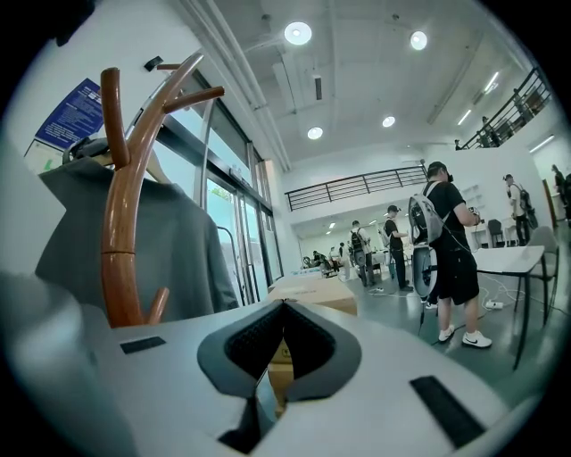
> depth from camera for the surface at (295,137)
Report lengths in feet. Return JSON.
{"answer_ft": 13.1}
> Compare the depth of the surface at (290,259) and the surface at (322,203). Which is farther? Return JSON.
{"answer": "surface at (322,203)"}
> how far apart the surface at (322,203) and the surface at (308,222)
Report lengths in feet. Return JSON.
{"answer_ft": 2.8}
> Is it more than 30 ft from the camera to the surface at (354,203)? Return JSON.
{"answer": false}
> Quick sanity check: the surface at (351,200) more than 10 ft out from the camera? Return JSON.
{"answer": true}
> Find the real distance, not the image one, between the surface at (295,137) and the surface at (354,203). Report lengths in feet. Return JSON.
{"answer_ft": 10.0}
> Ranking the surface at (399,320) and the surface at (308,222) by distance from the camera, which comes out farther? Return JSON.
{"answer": "surface at (308,222)"}
